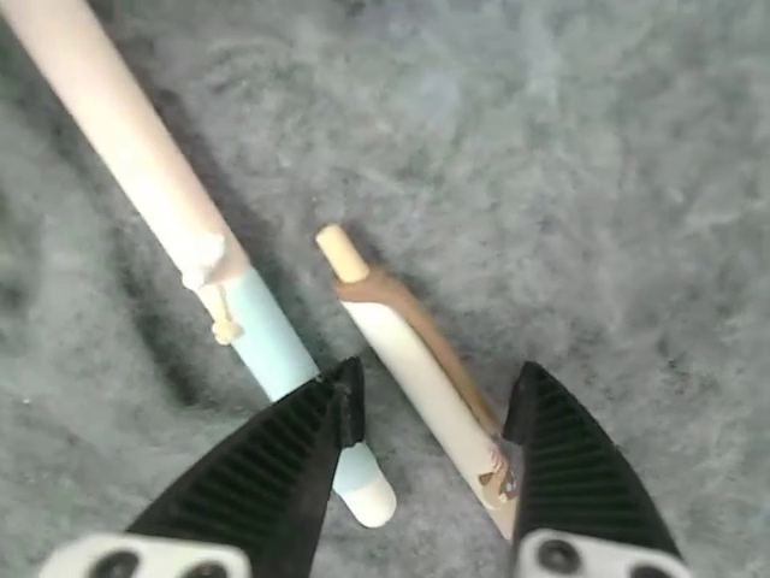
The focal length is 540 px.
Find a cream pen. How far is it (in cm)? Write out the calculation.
Location: (403, 343)
Edges: (404, 392), (456, 355)
Apparent size = √((456 - 404)² + (392 - 355)²) = 64 px
Actual size ≈ 1.4 cm
Depth = focal length × actual size / apparent size = 540 × 1.4 / 64 = 11.8 cm
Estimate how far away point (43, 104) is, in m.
0.100
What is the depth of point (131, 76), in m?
0.098
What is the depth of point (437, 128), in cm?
10.3
